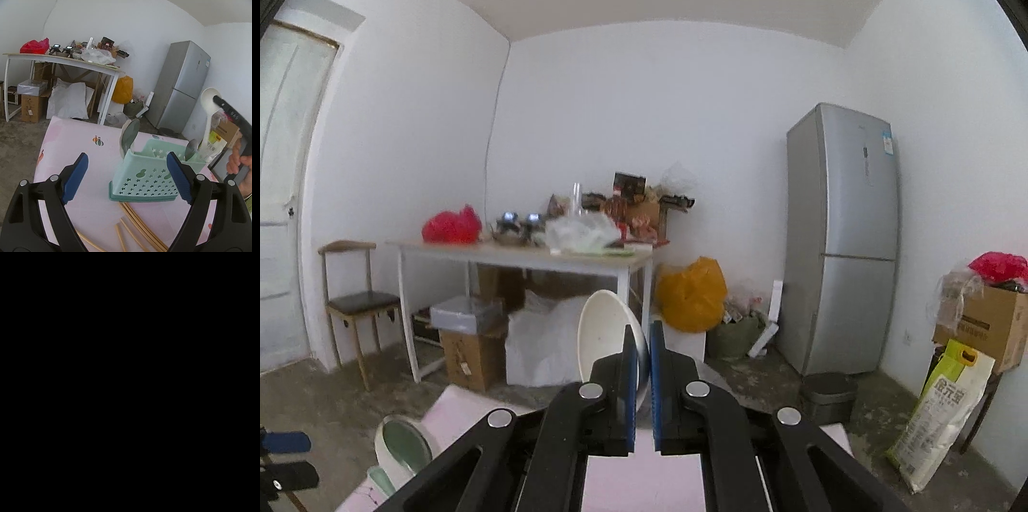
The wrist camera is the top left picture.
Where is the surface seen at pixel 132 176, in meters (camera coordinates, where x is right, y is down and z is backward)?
(0.011, 0.085, -0.188)

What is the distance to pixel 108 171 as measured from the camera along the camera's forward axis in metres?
0.296

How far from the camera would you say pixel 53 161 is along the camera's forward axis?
25.3 cm

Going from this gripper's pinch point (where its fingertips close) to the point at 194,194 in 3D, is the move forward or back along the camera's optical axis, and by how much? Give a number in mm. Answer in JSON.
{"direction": "back", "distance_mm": 73}

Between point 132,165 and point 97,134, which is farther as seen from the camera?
point 97,134

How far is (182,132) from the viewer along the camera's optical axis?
211.5 centimetres

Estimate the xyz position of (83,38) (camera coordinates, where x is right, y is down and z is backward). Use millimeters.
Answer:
(-742, -1488, -1526)

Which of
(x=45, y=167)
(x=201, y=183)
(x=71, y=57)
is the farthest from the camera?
(x=71, y=57)

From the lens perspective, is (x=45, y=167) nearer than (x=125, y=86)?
Yes

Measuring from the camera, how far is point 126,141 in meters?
0.198

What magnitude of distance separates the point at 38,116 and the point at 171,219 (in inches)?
53.38

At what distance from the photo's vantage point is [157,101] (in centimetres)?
201.6

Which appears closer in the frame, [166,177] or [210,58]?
[166,177]

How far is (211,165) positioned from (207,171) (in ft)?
4.047

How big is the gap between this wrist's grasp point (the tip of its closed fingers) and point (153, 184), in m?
0.121

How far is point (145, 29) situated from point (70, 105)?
1837 millimetres

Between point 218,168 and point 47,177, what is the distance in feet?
6.001

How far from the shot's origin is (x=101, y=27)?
4.873 feet

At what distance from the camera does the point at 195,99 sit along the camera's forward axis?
180.1 centimetres

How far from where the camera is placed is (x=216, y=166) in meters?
1.249

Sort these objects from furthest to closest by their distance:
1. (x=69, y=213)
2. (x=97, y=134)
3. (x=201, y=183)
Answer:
(x=97, y=134)
(x=69, y=213)
(x=201, y=183)

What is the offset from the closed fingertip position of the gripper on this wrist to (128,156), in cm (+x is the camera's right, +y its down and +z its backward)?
(0.3, 1.4, -4.4)

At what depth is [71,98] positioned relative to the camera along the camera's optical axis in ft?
4.113

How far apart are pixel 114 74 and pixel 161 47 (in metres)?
1.684

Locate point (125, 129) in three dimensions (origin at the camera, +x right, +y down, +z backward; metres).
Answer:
(0.000, 0.006, -0.187)

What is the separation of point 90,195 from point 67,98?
1257mm

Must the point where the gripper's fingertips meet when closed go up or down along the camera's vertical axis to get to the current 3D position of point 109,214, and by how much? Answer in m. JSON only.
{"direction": "down", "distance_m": 0.145}
